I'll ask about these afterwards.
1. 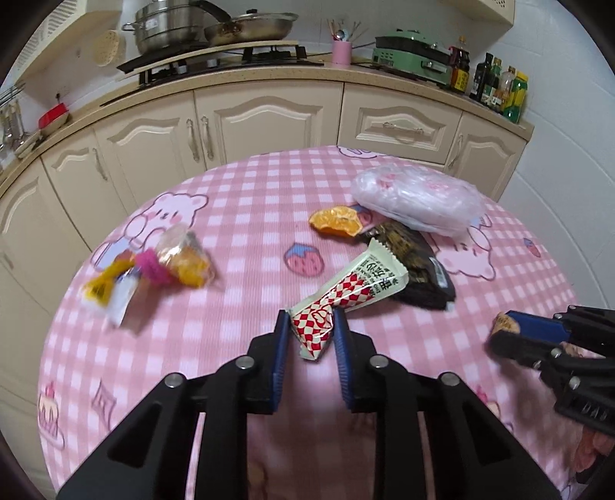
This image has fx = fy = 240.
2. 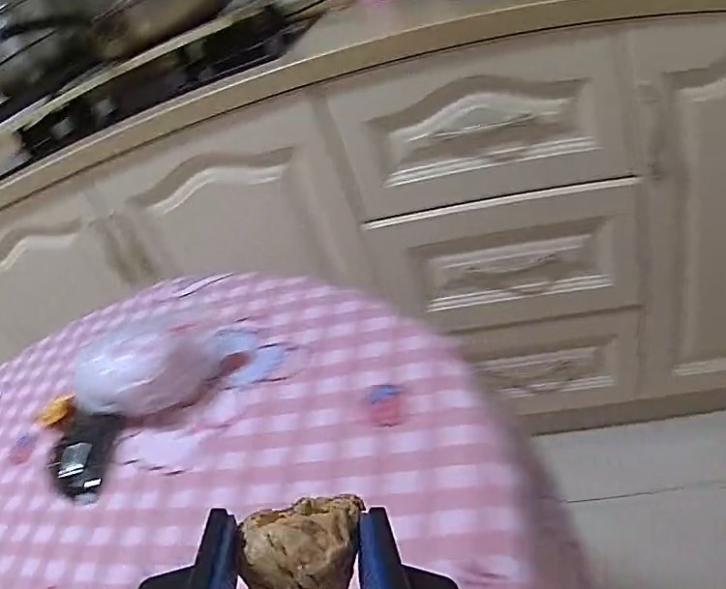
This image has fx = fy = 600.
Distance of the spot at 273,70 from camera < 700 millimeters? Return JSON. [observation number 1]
{"estimate": true}
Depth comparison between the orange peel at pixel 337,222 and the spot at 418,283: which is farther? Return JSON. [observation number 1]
{"estimate": "orange peel at pixel 337,222"}
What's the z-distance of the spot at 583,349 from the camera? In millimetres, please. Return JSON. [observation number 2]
{"estimate_mm": 955}
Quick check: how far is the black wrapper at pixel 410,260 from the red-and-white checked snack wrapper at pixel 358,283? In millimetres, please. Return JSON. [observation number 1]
{"estimate_mm": 47}
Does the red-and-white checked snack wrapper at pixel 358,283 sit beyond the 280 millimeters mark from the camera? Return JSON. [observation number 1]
{"estimate": false}
